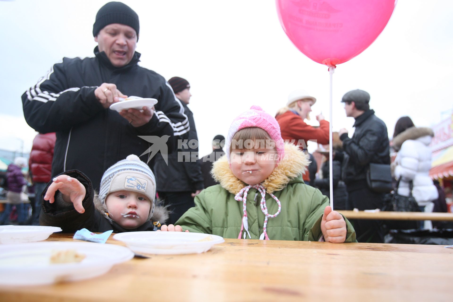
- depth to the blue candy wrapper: 0.95 m.
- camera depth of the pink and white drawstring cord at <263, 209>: 1.30 m.
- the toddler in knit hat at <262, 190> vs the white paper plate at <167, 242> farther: The toddler in knit hat.
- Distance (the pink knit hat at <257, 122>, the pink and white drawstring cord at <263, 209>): 0.28 m.
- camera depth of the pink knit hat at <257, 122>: 1.38 m.
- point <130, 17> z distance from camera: 1.52 m.
